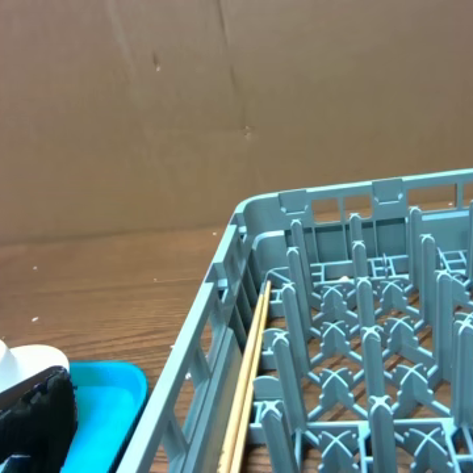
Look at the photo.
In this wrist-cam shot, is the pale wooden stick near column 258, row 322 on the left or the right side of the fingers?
left
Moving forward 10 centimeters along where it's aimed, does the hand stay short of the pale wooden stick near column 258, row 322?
yep
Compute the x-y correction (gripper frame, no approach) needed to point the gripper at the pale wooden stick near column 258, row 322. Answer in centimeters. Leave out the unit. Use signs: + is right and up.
(-1.7, -15.0)
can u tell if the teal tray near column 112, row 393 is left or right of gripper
left
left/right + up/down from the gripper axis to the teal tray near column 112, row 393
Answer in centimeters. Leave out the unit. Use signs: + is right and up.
(-14.3, -20.6)
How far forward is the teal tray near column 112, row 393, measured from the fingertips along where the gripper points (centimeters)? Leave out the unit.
20.4
